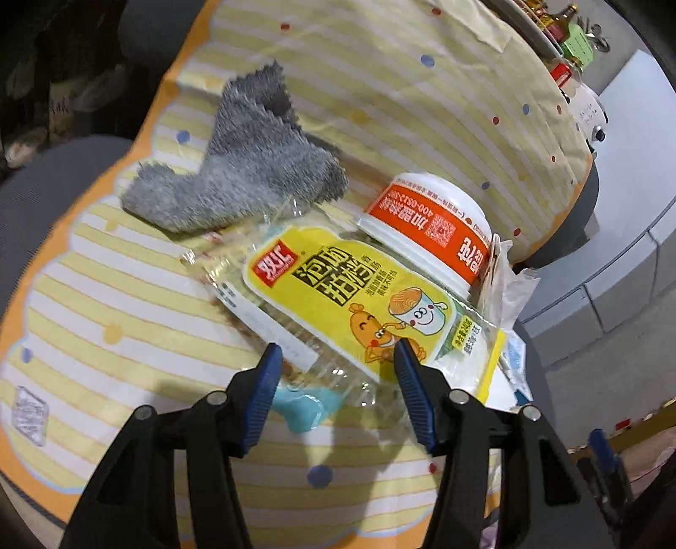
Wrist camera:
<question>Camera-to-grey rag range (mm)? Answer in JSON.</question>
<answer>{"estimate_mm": 210}</answer>
